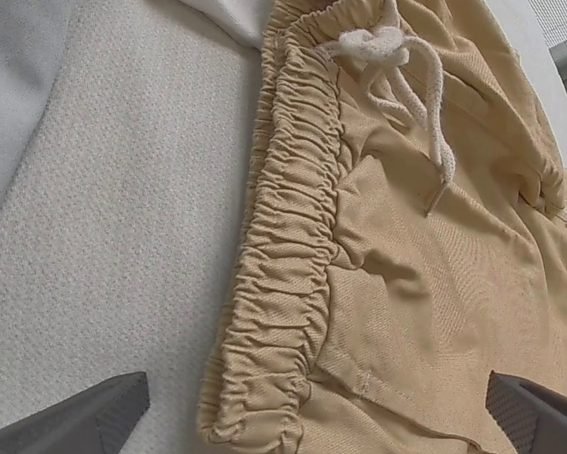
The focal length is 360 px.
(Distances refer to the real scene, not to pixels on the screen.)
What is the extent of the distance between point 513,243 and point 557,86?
81.9cm

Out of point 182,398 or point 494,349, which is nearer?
point 182,398

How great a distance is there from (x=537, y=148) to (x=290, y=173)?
201 millimetres

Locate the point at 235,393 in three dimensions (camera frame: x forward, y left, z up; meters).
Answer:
(0.088, 0.012, -0.042)

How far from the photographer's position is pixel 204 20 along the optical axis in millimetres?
127

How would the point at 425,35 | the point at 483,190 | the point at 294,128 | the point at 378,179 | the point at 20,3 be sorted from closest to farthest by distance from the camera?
the point at 20,3, the point at 294,128, the point at 378,179, the point at 425,35, the point at 483,190

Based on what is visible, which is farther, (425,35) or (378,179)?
(425,35)

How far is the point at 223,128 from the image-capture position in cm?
12.3

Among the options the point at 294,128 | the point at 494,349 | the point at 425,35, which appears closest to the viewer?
the point at 294,128

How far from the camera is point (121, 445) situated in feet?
0.258

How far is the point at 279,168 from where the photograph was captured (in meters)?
0.114

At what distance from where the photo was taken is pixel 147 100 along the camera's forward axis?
107mm

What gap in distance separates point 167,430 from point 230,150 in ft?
0.289

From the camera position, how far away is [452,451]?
0.137m

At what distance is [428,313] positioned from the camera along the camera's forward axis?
6.24 inches

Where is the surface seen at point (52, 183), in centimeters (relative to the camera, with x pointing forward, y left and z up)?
(8.6, 6.0, 1.1)

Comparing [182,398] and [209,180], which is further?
[209,180]

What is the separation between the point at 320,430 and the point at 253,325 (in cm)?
3.8

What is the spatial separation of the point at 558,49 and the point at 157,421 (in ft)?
6.724

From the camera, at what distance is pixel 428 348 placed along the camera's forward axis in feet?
0.497

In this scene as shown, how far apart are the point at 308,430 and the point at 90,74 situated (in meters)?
0.121

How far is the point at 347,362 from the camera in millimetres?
109

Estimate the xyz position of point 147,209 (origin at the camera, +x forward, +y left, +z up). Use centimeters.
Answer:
(10.0, 3.8, 0.5)
